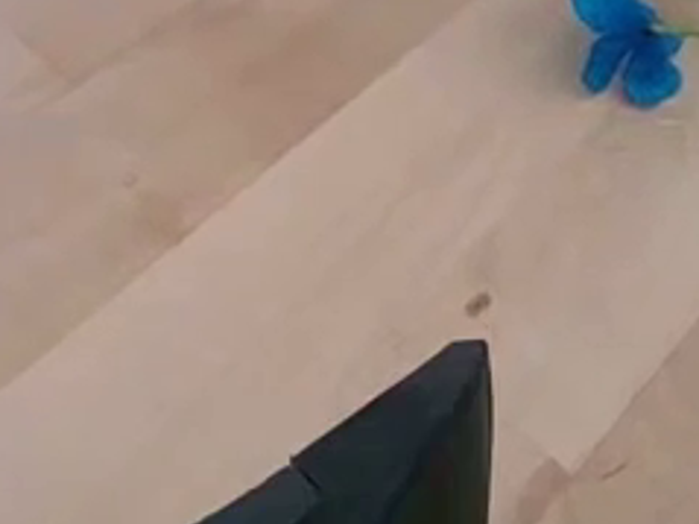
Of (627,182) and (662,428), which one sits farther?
(627,182)

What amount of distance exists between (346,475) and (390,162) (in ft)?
0.51

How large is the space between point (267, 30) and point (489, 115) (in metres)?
0.06

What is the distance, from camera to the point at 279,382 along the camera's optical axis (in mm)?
202

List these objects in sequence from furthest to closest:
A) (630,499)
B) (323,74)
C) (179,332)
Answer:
(323,74), (179,332), (630,499)

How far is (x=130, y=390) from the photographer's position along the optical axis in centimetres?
20.3

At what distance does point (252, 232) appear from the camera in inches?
8.60

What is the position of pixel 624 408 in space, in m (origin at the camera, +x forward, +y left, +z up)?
(0.193, -0.058, -0.031)

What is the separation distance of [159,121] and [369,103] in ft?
0.16

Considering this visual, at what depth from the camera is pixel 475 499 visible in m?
0.10

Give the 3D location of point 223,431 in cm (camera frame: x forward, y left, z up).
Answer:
(19.8, 2.3, -3.3)

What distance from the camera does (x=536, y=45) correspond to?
0.24 metres

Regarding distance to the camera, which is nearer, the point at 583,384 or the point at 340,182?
the point at 583,384

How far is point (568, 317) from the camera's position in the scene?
8.03 inches

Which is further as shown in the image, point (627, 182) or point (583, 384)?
point (627, 182)

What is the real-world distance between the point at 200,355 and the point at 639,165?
0.11m

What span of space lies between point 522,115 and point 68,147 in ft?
0.34

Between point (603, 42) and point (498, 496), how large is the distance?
0.367 feet

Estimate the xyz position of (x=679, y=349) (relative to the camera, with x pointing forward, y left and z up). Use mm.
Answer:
(199, -72, -19)

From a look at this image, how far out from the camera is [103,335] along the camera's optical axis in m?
0.21

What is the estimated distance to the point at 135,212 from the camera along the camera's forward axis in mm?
222

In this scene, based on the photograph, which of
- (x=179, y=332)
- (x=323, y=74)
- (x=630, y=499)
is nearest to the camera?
(x=630, y=499)

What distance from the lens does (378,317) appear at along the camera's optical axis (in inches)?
8.15
